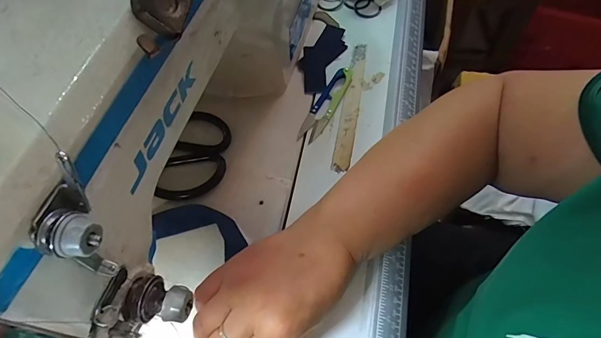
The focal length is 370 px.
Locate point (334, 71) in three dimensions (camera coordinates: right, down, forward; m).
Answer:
(0.039, -0.112, 0.425)

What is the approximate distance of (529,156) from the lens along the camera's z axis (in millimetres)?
292

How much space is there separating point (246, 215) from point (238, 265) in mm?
88

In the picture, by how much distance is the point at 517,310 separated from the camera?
0.783 feet

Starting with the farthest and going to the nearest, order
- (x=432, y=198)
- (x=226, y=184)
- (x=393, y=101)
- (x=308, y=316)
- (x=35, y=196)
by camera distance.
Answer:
1. (x=393, y=101)
2. (x=226, y=184)
3. (x=432, y=198)
4. (x=308, y=316)
5. (x=35, y=196)

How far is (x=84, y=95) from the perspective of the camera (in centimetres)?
14.1

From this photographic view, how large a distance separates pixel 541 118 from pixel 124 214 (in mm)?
310

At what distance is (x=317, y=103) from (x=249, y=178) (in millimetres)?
114

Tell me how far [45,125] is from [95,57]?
3.3 cm

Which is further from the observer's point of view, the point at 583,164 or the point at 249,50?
the point at 249,50

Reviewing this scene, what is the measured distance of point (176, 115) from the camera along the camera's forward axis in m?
0.204

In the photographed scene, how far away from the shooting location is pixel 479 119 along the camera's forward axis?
320mm

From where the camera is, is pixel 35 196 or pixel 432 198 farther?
pixel 432 198

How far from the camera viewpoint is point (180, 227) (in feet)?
1.127

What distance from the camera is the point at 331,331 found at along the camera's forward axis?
0.300 metres

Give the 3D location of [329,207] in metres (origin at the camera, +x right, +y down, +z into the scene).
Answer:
(0.023, 0.030, 0.291)

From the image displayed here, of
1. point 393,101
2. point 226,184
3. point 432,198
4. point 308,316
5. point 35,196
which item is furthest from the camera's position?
point 393,101

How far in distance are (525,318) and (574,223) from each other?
0.214ft

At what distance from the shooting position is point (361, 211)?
0.283m

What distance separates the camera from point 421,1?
0.497 meters

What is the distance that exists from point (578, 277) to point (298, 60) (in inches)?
13.16

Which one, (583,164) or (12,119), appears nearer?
(12,119)

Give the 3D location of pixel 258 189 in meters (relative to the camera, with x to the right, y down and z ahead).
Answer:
(-0.041, 0.020, 0.364)
